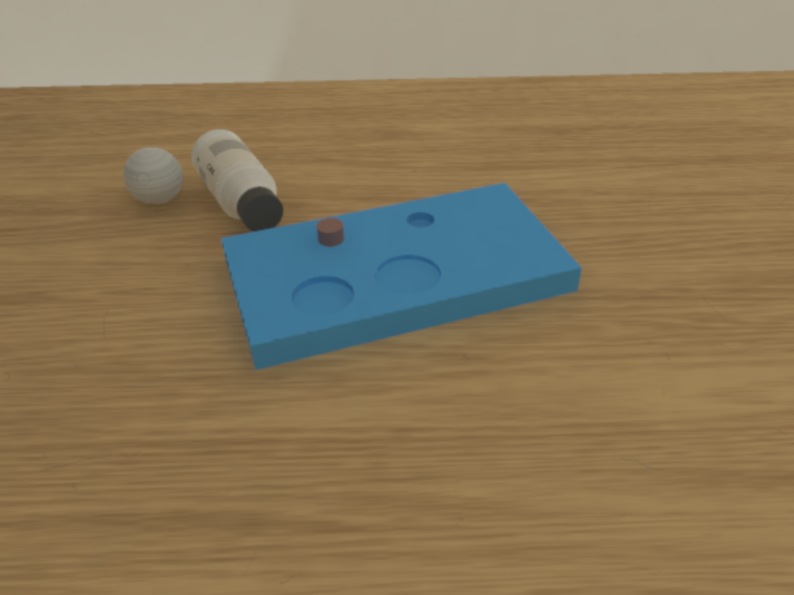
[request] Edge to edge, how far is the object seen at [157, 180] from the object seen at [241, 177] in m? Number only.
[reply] 0.011
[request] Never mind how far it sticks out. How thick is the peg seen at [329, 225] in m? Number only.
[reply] 0.018
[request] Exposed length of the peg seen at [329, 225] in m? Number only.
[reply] 0.011
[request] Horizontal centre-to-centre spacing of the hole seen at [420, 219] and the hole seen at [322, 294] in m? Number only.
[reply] 0.103
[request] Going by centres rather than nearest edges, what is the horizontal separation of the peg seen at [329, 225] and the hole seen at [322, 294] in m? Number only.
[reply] 0.060
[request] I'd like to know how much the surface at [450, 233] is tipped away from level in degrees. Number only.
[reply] 0
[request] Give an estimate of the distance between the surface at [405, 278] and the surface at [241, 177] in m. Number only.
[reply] 0.148
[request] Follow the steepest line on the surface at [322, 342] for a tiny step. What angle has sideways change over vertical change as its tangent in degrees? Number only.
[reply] 0
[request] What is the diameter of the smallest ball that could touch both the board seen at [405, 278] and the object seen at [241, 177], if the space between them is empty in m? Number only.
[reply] 0.014
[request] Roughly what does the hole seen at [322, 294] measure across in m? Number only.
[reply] 0.038
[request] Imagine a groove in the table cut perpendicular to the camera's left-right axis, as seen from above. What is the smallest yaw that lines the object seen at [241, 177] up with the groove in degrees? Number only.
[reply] 28
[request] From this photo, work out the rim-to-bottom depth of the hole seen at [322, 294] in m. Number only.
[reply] 0.005
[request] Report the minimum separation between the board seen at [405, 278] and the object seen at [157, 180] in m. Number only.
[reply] 0.084
